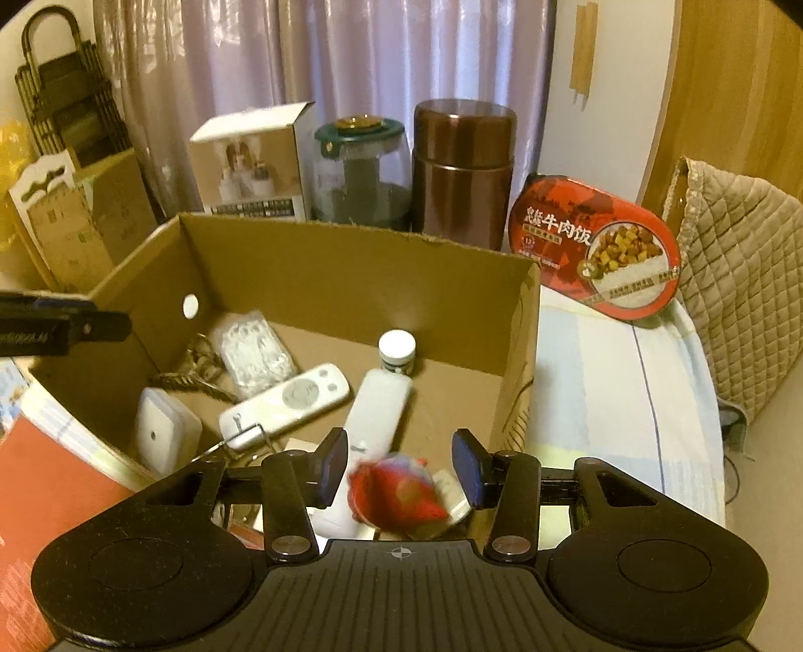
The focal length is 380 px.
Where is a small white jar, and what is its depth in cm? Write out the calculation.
Location: (397, 351)
Edges: (397, 329), (397, 372)
Size in the image = 372 - 329 = 43 px
Real size ≈ 3.7 cm
Depth = focal length · real size / size in the image = 380 · 3.7 / 43 = 32.7 cm
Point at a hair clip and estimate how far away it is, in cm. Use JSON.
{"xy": [196, 371], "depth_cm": 32.9}
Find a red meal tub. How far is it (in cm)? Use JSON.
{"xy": [598, 256], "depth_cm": 35.9}
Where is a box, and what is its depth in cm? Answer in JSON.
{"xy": [351, 266], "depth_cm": 29.0}
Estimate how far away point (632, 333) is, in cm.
36.4
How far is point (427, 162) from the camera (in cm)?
35.5
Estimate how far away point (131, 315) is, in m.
0.275
